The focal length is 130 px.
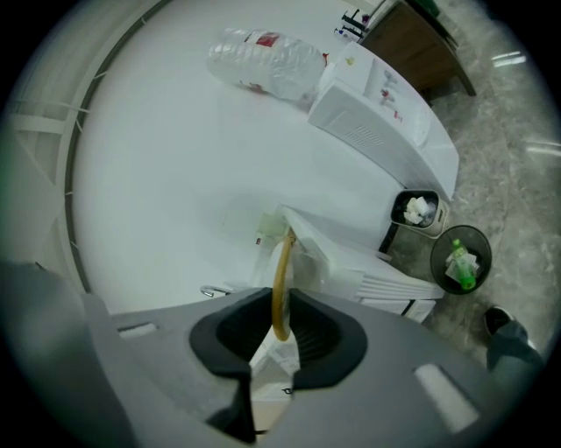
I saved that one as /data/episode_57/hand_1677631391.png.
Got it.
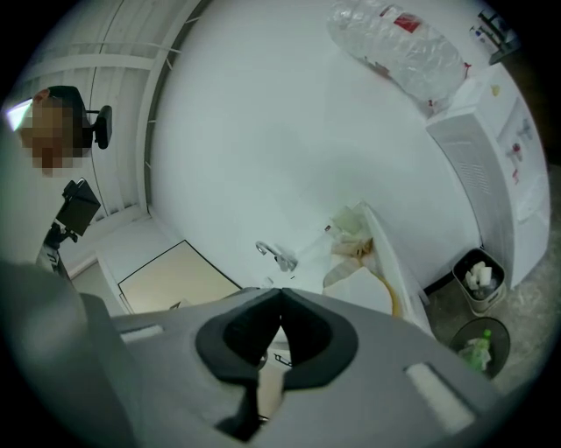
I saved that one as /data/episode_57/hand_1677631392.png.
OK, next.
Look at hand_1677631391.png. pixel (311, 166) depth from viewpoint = 568 millimeters
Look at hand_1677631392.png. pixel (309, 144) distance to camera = 500 millimeters
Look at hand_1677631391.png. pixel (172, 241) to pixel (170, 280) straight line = 274 millimeters
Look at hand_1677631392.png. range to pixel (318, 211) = 607 millimeters
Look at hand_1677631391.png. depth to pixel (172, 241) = 570 millimeters
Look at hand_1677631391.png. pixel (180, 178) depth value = 506 millimeters
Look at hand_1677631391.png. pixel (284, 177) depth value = 567 millimeters
